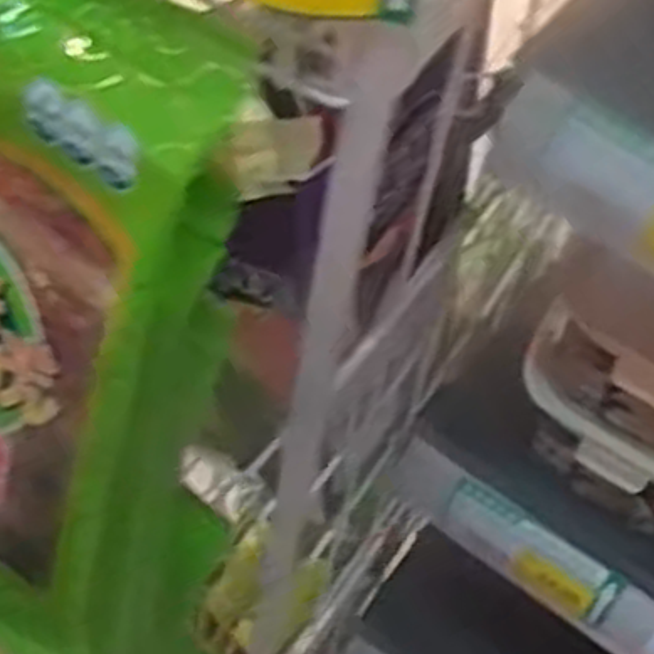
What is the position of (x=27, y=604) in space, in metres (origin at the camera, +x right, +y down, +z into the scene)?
(-0.099, 0.092, 0.397)

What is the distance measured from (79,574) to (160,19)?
18.4cm

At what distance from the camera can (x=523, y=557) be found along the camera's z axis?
591 millimetres

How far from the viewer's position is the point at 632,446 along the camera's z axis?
1.746ft

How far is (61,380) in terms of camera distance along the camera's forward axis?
0.341m

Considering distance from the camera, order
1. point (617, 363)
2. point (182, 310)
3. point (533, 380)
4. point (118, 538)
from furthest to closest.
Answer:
point (533, 380) → point (617, 363) → point (118, 538) → point (182, 310)

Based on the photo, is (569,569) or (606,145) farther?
(569,569)

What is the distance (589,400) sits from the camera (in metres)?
0.541

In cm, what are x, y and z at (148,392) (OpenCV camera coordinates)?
(-5.2, 1.9, 34.8)

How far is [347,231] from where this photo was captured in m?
0.345

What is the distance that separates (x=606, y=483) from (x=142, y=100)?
1.186ft

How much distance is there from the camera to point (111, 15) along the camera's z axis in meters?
0.291

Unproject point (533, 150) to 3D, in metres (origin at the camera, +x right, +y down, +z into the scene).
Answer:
(0.070, -0.060, 0.408)

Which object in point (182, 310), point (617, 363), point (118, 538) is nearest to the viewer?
point (182, 310)

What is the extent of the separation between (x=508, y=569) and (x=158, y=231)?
1.161ft

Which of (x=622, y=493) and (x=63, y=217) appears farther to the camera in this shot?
(x=622, y=493)

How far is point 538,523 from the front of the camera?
22.96 inches

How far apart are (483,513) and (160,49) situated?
0.366 meters

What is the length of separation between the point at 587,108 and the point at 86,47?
17.4cm

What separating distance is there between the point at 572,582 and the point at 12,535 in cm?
29.7

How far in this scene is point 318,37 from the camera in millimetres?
302

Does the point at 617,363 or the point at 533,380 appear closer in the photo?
the point at 617,363

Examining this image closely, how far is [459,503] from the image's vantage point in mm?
597
